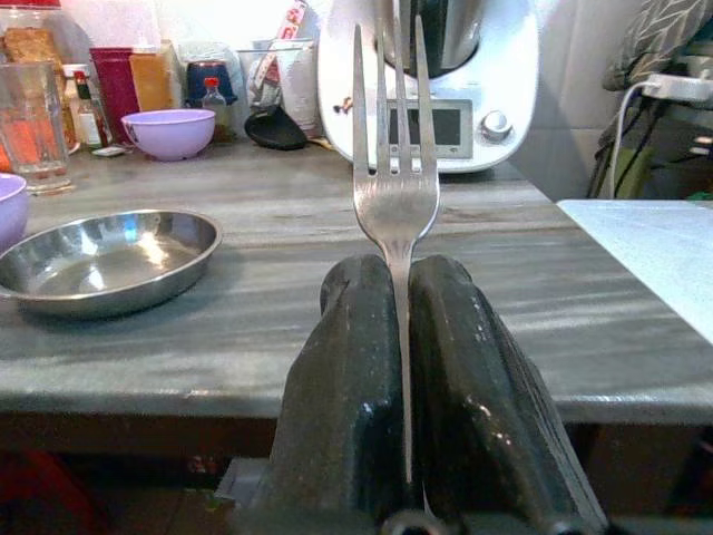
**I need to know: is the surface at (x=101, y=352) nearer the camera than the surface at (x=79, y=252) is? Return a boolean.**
True

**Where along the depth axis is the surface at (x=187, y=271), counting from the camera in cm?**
31.3cm.

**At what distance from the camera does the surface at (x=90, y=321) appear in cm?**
29.6cm.

